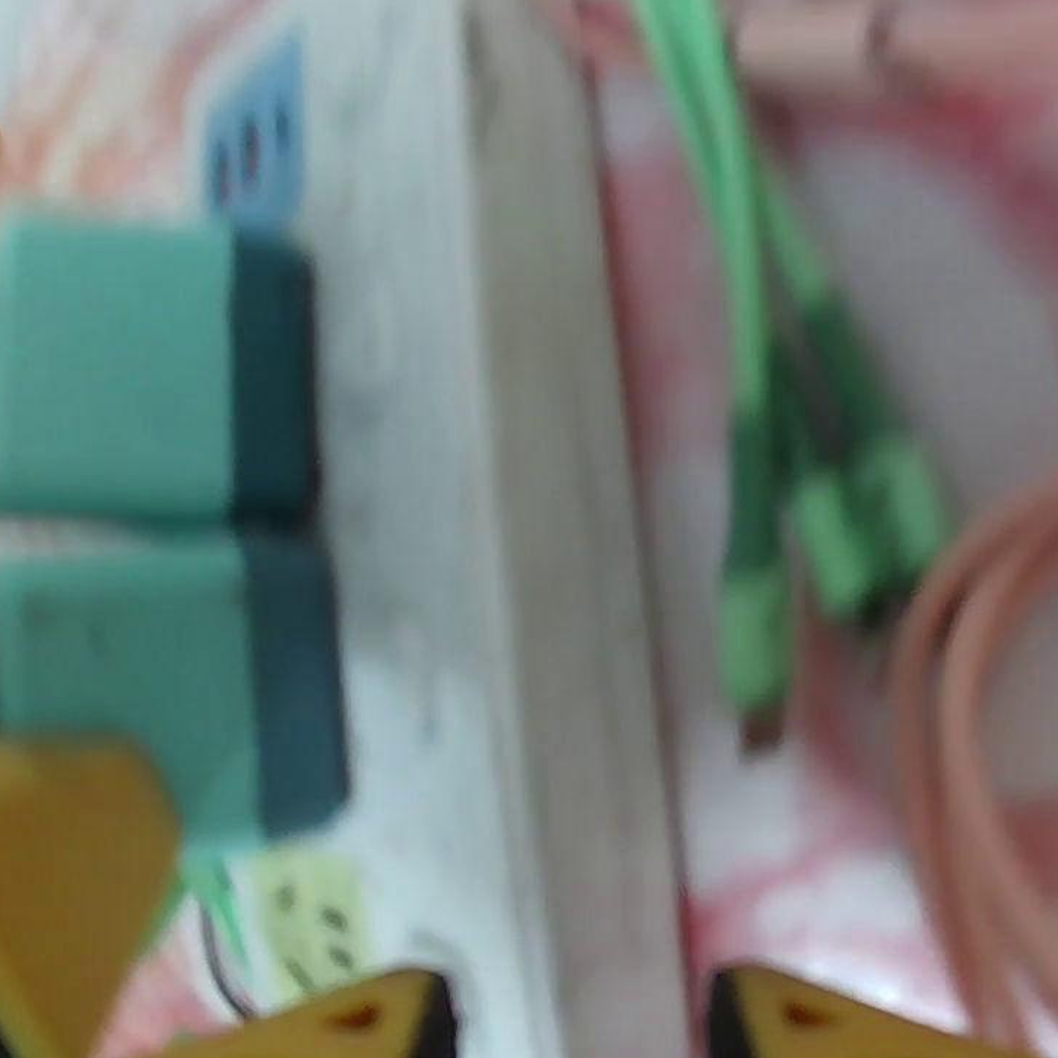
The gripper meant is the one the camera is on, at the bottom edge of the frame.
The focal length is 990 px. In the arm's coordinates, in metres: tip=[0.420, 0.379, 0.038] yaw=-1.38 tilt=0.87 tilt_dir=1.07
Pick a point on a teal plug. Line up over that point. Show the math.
Teal plug: pixel (145, 364)
Going straight down, the gripper lands at: (782, 932)
Gap right in the image: about -0.056 m
Gap up in the image: about 0.072 m
Image right, in the arm's axes = (cos(yaw), sin(yaw)) = (cos(-1.38), sin(-1.38)) = (0.190, -0.982)
Image up, in the arm's axes = (-sin(yaw), cos(yaw)) = (0.982, 0.190)
Move = gap right * image right + gap up * image up = -0.056 * (0.190, -0.982) + 0.072 * (0.982, 0.190) = (0.060, 0.069) m
New position = tip + move = (0.420, 0.379) + (0.060, 0.069) = (0.480, 0.448) m
Distance to move = sqrt(0.060^2 + 0.069^2) = 0.091 m
Lined up already (within 0.02 m)? 0.091 >= 0.02, so no
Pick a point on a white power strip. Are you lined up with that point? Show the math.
White power strip: pixel (398, 114)
Going straight down, the gripper lands at: (782, 932)
Gap right in the image: about -0.034 m
Gap up in the image: about 0.104 m
Image right, in the arm's axes = (cos(yaw), sin(yaw)) = (cos(-1.38), sin(-1.38)) = (0.190, -0.982)
Image up, in the arm's axes = (-sin(yaw), cos(yaw)) = (0.982, 0.190)
Move = gap right * image right + gap up * image up = -0.034 * (0.190, -0.982) + 0.104 * (0.982, 0.190) = (0.096, 0.053) m
New position = tip + move = (0.420, 0.379) + (0.096, 0.053) = (0.516, 0.432) m
Distance to move = sqrt(0.096^2 + 0.053^2) = 0.110 m
Lined up (within 0.02 m)? 0.110 >= 0.02, so no
